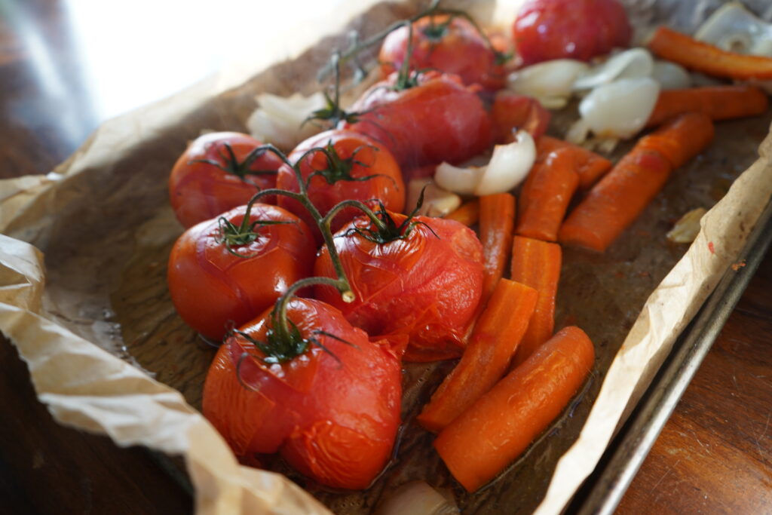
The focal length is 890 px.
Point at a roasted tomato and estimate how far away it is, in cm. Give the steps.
Pixel: (310, 396)
Edges: (212, 365), (397, 425)
Apparent span = √((397 - 212)² + (425 - 365)²) = 194 px
Real span ≈ 6.4 cm
Distance from the camera = focal length × real span / apparent span = 890 × 6.4 / 194 = 29.4 cm
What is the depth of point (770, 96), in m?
0.448
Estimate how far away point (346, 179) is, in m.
0.357
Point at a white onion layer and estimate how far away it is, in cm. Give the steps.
Pixel: (494, 171)
Edges: (441, 187), (535, 153)
Apparent span = √((535 - 441)² + (187 - 153)²) = 100 px
Real span ≈ 4.5 cm
Distance from the camera = focal length × real span / apparent span = 890 × 4.5 / 100 = 40.0 cm
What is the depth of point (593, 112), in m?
0.434
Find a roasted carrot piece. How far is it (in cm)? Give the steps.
Pixel: (516, 410)
Edges: (451, 472), (588, 339)
Apparent span = √((588 - 451)² + (472 - 339)²) = 191 px
Real span ≈ 6.6 cm
Distance from the camera = focal length × real span / apparent span = 890 × 6.6 / 191 = 30.8 cm
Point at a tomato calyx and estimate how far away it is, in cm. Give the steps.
Pixel: (389, 225)
Edges: (345, 235), (425, 222)
Apparent span = √((425 - 345)² + (235 - 222)²) = 81 px
Real span ≈ 2.9 cm
Distance from the camera = focal length × real span / apparent span = 890 × 2.9 / 81 = 31.9 cm
